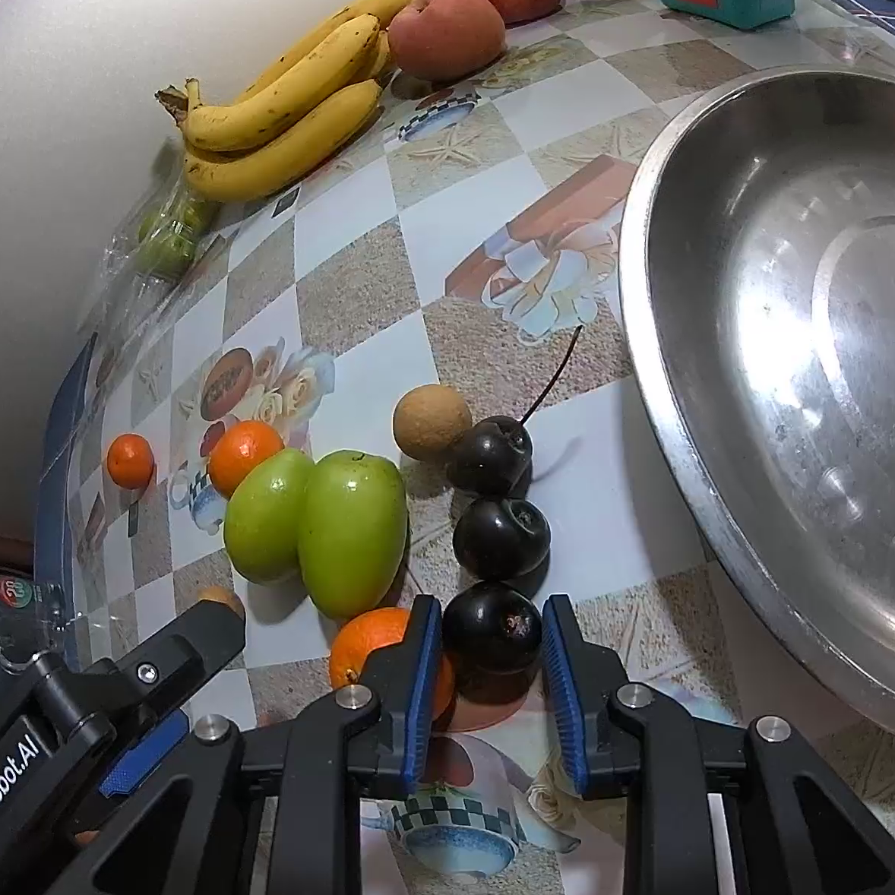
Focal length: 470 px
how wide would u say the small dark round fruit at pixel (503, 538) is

1.1 in.

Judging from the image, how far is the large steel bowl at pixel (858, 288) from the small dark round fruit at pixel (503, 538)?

5.7 in.

